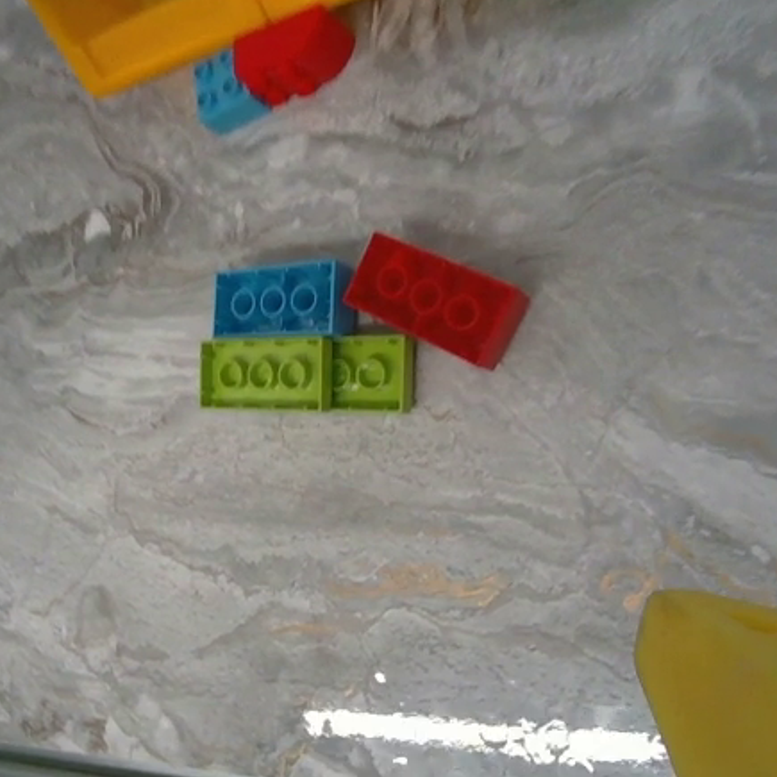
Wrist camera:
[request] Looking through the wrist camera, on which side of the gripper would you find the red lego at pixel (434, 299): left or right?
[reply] right
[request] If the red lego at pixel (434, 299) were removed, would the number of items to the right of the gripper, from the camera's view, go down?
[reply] yes
